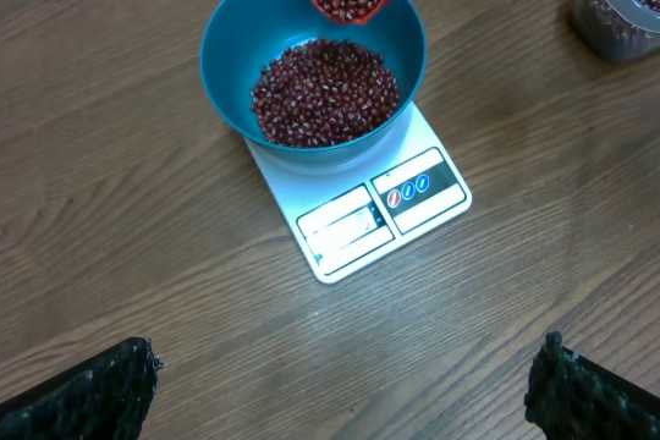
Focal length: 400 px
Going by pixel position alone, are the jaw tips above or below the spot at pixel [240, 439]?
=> above
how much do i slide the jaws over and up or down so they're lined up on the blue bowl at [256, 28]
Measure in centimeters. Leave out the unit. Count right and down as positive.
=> -7.8, -7.1
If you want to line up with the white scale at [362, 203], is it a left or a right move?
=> right
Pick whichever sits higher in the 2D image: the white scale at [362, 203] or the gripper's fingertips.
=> the white scale at [362, 203]
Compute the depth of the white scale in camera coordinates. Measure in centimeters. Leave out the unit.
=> 34.4
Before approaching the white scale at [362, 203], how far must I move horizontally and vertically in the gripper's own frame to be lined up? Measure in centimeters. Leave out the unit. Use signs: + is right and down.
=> 1.2, 6.6
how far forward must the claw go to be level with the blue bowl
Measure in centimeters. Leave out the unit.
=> 30.2
